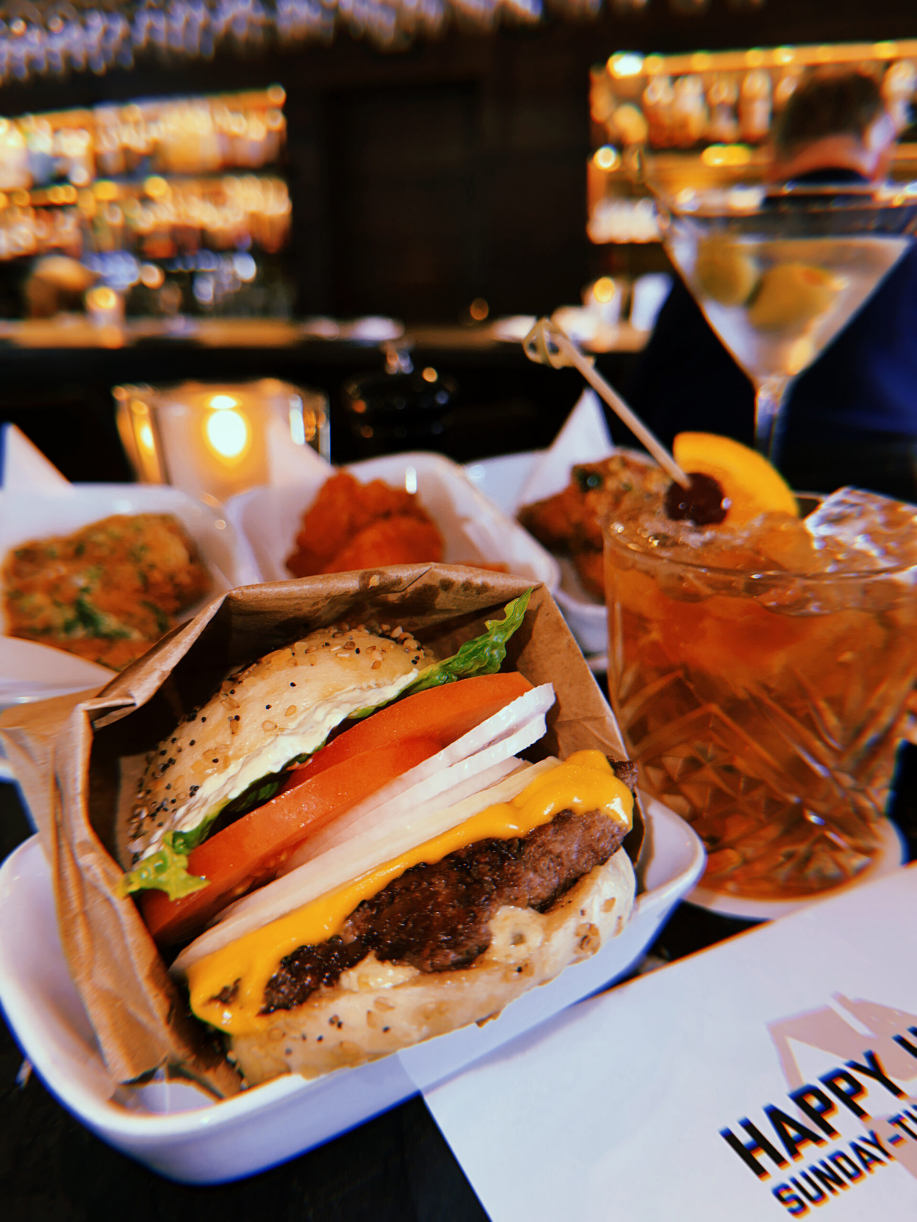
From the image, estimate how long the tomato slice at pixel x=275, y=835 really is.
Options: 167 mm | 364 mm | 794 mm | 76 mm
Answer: 76 mm
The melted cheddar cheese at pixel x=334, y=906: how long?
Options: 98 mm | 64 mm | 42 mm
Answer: 98 mm
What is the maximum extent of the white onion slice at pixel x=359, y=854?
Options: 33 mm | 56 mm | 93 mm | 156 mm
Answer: 93 mm
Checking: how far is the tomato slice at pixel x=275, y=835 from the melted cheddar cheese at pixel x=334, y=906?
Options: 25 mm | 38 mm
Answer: 25 mm
